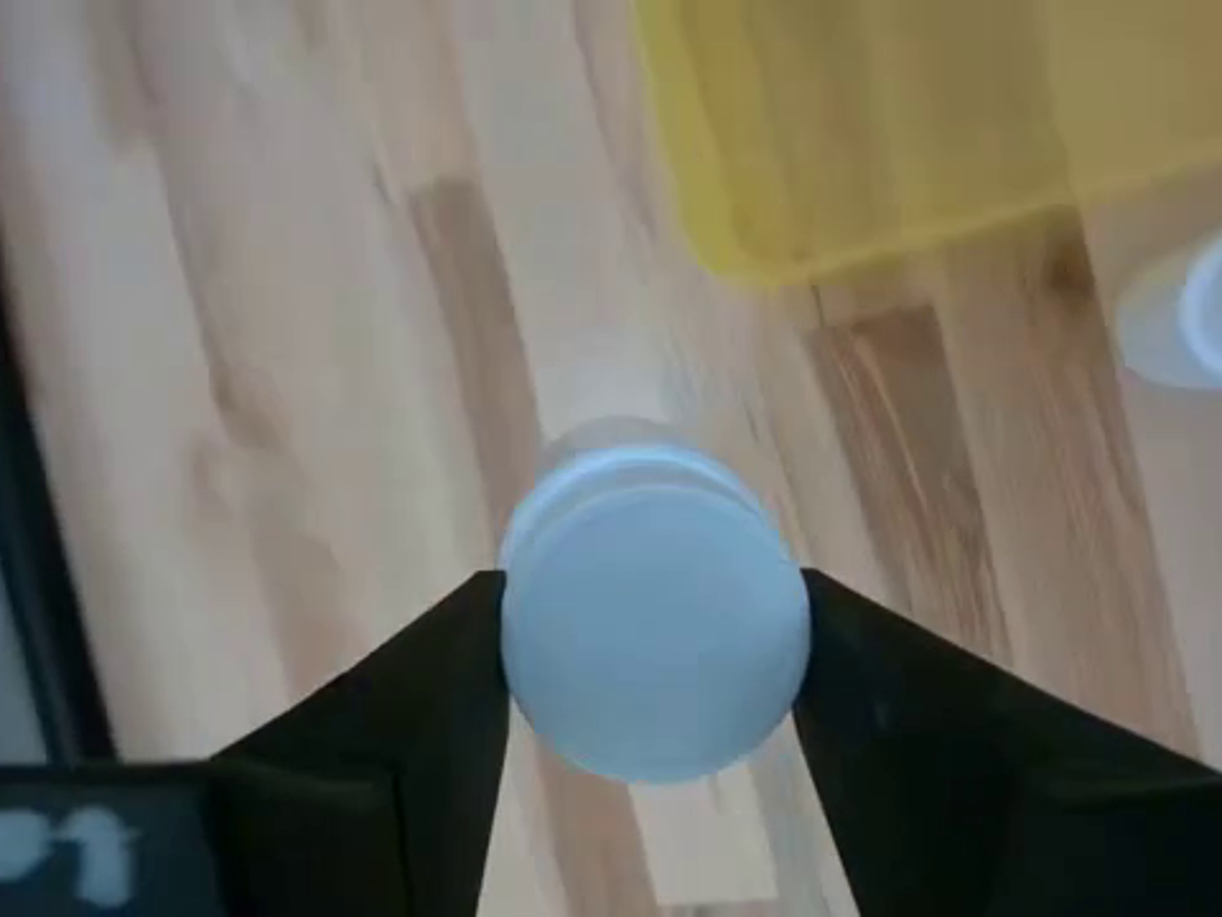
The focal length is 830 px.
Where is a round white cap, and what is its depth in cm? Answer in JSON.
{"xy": [658, 594], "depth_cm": 9.2}
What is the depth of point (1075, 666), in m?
0.25
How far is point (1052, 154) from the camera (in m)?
0.24
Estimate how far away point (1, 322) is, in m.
0.35
